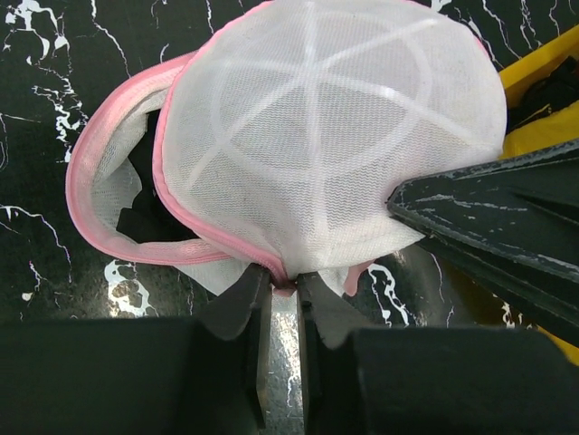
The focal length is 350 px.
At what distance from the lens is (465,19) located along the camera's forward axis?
11.88 inches

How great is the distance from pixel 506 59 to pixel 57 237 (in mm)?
387

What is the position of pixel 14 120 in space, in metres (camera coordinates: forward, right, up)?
(0.237, -0.188, 0.068)

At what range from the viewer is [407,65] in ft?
0.412

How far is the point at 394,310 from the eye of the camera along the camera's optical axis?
0.278 metres

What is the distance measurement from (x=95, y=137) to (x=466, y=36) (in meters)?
0.173

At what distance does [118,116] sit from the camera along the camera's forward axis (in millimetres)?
180

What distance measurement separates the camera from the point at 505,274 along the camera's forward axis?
0.103 m

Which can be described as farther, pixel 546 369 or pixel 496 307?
pixel 496 307

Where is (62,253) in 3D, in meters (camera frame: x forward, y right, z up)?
(0.238, -0.156, -0.022)

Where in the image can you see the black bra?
[145,195]

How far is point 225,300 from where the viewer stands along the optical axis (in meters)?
0.097

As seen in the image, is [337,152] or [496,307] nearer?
[337,152]

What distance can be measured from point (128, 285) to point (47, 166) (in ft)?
0.325

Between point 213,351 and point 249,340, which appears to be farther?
point 249,340

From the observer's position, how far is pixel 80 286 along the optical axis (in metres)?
0.239

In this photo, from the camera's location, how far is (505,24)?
1.012 feet

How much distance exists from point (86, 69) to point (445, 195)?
0.256 m
